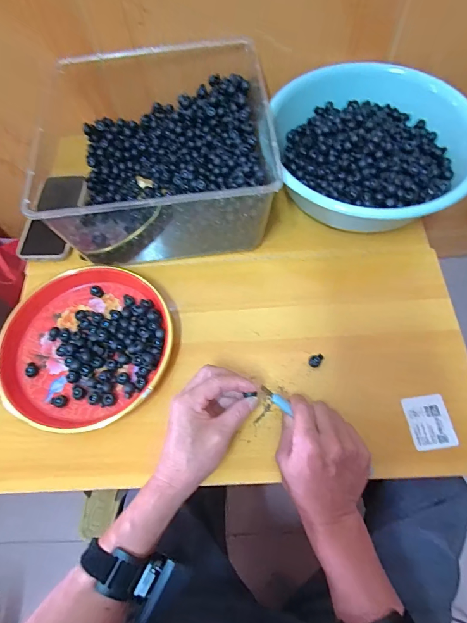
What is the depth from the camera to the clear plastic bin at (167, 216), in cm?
56.2
